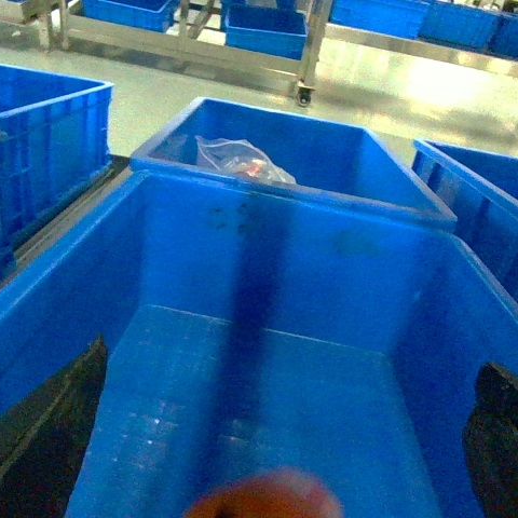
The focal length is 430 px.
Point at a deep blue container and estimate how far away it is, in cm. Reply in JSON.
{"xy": [283, 328], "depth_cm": 48.8}
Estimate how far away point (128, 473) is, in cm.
32.9
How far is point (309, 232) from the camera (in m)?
0.437
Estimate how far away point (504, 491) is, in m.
0.082
